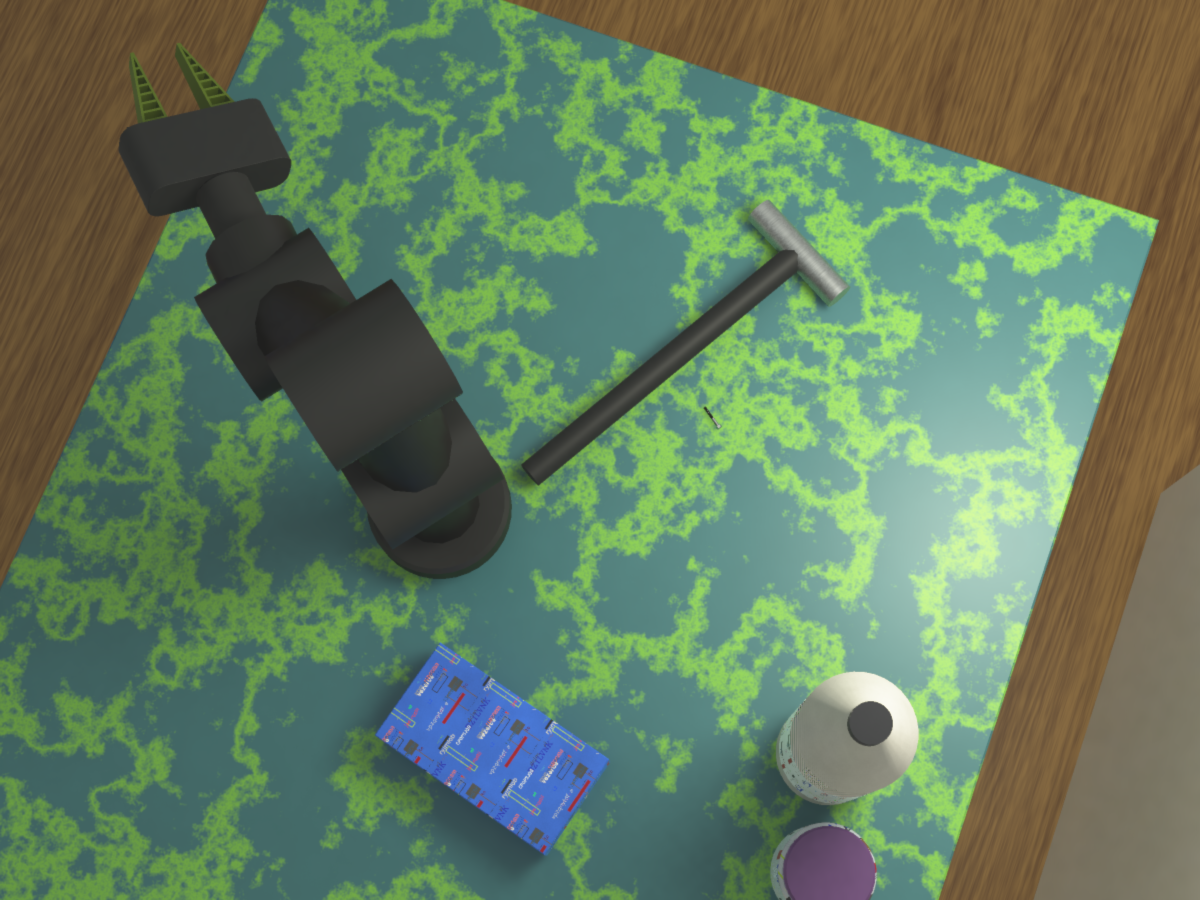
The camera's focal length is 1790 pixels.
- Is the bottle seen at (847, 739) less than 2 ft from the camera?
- no
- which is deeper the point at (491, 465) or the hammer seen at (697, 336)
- the hammer seen at (697, 336)
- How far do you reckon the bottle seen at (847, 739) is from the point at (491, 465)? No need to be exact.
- 1 ft
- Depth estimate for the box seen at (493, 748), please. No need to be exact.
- 5 ft
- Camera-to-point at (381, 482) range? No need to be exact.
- 4 ft
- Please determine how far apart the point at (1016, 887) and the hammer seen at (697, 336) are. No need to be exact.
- 4 ft
